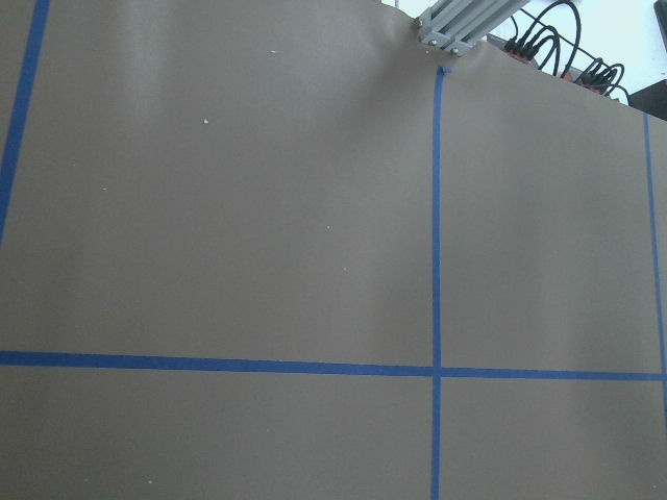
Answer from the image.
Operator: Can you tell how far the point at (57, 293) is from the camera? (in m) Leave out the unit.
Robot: 0.369
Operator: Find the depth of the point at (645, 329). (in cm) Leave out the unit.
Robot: 66.6
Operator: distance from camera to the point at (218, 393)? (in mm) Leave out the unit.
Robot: 408
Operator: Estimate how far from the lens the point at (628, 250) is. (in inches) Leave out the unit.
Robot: 26.6
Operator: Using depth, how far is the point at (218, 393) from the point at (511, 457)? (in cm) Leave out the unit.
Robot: 33.4
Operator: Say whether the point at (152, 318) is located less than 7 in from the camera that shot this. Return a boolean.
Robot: False
